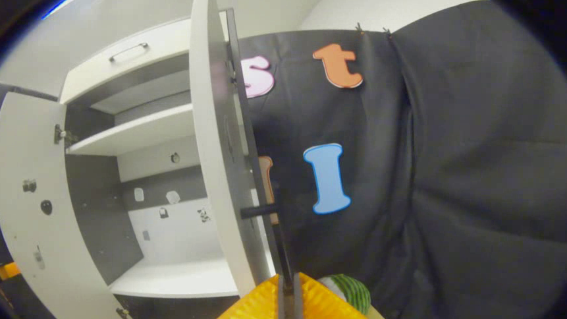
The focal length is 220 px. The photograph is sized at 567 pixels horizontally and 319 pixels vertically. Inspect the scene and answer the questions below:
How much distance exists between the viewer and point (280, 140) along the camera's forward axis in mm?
787

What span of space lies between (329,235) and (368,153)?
0.393m

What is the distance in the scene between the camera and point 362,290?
0.510 meters

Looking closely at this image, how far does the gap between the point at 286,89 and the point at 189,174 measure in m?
0.522

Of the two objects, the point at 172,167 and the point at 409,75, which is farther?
the point at 409,75

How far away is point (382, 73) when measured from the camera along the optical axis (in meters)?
0.779

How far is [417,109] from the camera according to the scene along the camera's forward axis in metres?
0.716

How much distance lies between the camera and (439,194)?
626mm

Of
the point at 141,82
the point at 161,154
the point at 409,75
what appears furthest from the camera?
the point at 409,75

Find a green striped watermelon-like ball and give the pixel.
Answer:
(350, 290)

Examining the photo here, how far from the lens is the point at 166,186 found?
559mm

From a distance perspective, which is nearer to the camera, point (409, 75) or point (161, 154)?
point (161, 154)

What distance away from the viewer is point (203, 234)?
575 millimetres

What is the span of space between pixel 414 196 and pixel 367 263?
0.379 m

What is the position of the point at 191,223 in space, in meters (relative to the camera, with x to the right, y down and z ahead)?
(-0.281, 0.214, 0.571)

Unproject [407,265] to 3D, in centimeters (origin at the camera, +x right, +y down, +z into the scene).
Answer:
(56.6, 51.3, 71.3)

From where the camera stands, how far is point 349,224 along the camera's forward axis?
74.7 cm

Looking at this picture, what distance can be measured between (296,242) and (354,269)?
0.988 feet
